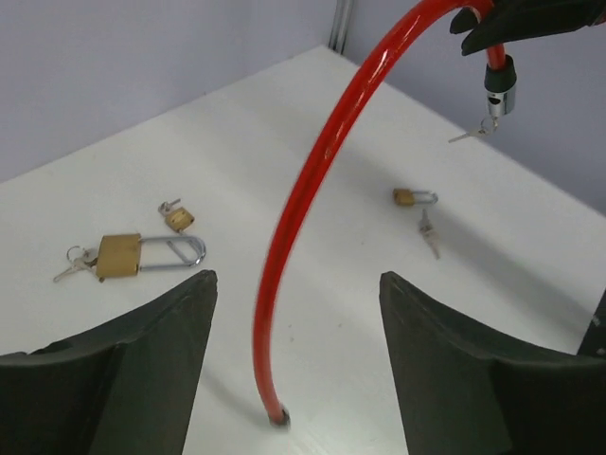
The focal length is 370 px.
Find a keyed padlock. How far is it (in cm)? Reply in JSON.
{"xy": [118, 261], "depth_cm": 44.0}
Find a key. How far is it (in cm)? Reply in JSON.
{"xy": [426, 227], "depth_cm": 55.4}
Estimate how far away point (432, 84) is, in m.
0.77
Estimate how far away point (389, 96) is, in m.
0.75
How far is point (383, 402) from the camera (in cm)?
40.1
